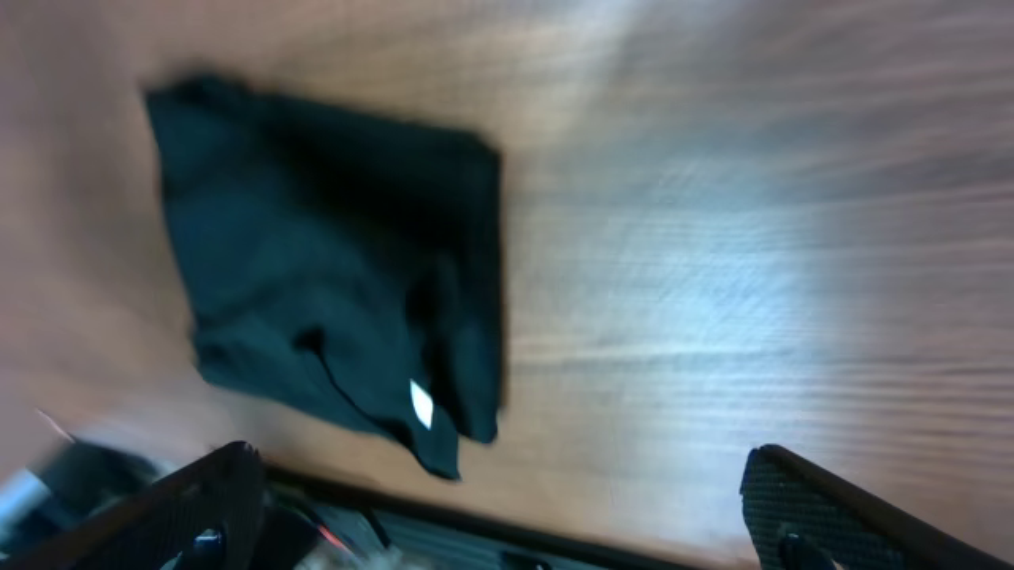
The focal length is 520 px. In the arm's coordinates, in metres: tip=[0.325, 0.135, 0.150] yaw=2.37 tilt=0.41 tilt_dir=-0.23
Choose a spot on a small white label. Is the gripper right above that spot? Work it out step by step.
Small white label: pixel (420, 398)
Spot straight below the gripper: (639, 155)
Error right in the picture ≈ -0.094 m
Error up in the picture ≈ -0.143 m
Picture right, in the arm's axes = (cos(yaw), sin(yaw)) = (cos(2.37), sin(2.37)) = (-0.717, 0.697)
Picture up, in the arm's axes = (-sin(yaw), cos(yaw)) = (-0.697, -0.717)
Move = error right × picture right + error up × picture up = -0.094 × (-0.717, 0.697) + (-0.143) × (-0.697, -0.717) = (0.167, 0.037) m
Goal = tip + move = (0.325, 0.135) + (0.167, 0.037) = (0.492, 0.172) m
Distance to move = √(0.167² + 0.037²) = 0.171 m
Lined up (within 0.02 m)? 0.171 ≥ 0.02, so no
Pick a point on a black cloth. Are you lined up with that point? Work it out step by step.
Black cloth: pixel (333, 203)
Spot straight below the gripper: (639, 155)
Error right in the picture ≈ -0.139 m
Error up in the picture ≈ -0.035 m
Picture right, in the arm's axes = (cos(yaw), sin(yaw)) = (cos(2.37), sin(2.37)) = (-0.717, 0.697)
Picture up, in the arm's axes = (-sin(yaw), cos(yaw)) = (-0.697, -0.717)
Move = error right × picture right + error up × picture up = -0.139 × (-0.717, 0.697) + (-0.035) × (-0.697, -0.717) = (0.124, -0.072) m
Goal = tip + move = (0.325, 0.135) + (0.124, -0.072) = (0.449, 0.063) m
Distance to move = √(0.124² + (-0.072)²) = 0.143 m
Lined up (within 0.02 m)? 0.143 ≥ 0.02, so no
